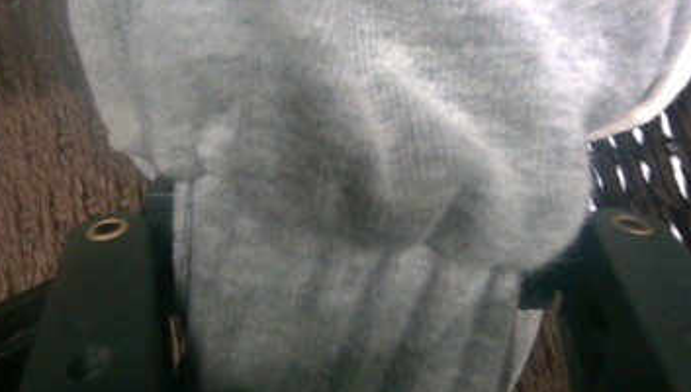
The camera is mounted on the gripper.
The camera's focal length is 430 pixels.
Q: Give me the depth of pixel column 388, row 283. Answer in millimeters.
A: Looks like 70 millimeters.
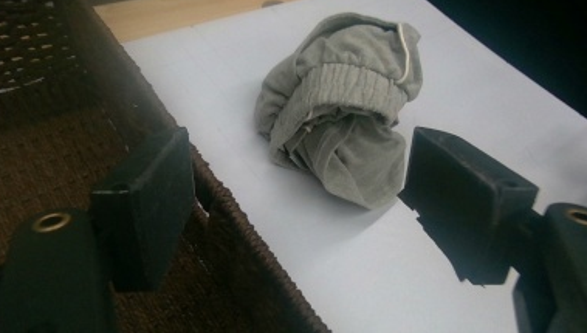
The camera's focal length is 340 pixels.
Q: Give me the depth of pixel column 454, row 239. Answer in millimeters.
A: Looks like 90 millimeters.
